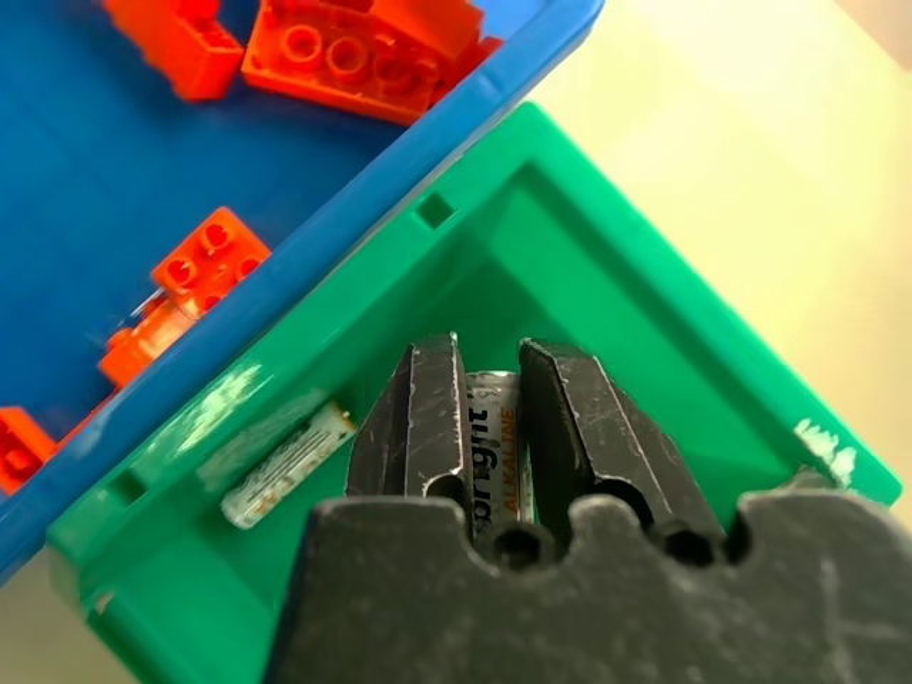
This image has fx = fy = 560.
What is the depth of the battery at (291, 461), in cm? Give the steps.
Physical span ≈ 4.7 cm
Edges: (230, 519), (346, 412)
Apparent span = sqrt((346 - 230)^2 + (519 - 412)^2) = 158 px
Depth = focal length * physical span / apparent span = 560 * 4.7 / 158 = 16.7 cm
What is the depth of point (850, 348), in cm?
19.8
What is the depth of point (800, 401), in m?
0.111
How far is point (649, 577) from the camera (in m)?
0.051
